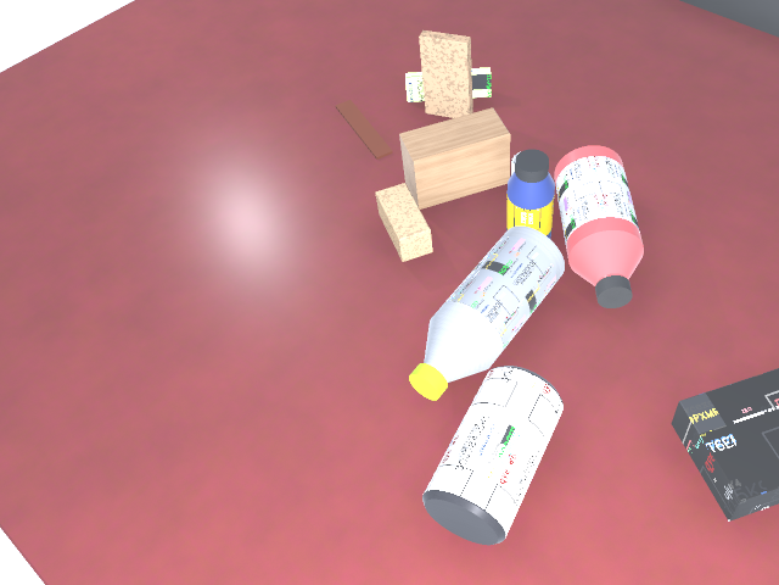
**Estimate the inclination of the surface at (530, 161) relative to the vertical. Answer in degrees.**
90

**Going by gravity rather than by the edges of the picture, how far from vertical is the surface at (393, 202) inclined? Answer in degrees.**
90

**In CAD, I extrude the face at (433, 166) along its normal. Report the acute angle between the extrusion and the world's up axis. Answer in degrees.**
90

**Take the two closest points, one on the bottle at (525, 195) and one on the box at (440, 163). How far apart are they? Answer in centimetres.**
5.3

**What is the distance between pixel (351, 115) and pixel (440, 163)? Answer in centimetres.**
18.6

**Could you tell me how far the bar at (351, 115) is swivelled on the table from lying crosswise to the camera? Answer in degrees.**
63

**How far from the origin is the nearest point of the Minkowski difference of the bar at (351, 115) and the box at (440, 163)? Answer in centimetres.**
4.8

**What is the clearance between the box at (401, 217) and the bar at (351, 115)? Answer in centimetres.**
8.0

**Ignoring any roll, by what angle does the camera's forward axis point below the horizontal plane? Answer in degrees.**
51

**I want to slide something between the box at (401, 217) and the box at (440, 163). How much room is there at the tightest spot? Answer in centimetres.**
0.8

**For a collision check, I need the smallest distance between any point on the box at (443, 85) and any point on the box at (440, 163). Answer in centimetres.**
6.5

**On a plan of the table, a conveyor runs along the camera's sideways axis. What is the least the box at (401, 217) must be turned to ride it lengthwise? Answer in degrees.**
71

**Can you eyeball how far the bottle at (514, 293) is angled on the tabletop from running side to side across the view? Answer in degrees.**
52

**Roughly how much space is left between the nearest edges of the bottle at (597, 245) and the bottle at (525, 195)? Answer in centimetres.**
0.7

